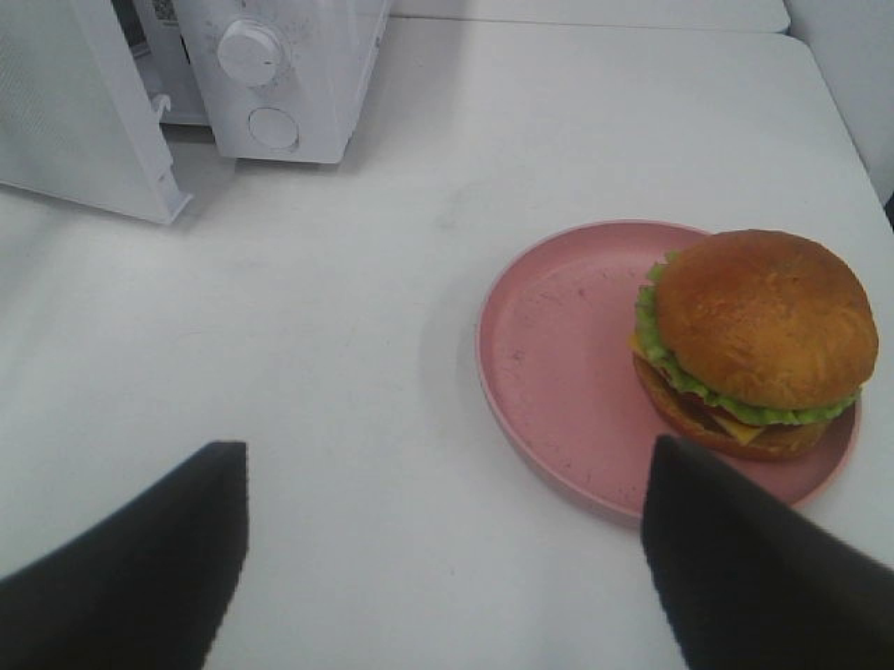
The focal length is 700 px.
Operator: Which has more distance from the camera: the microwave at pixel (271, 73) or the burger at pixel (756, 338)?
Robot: the microwave
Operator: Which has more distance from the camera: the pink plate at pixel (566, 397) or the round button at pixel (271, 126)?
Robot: the round button
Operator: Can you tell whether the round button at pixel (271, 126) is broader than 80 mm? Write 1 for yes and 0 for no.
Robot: 0
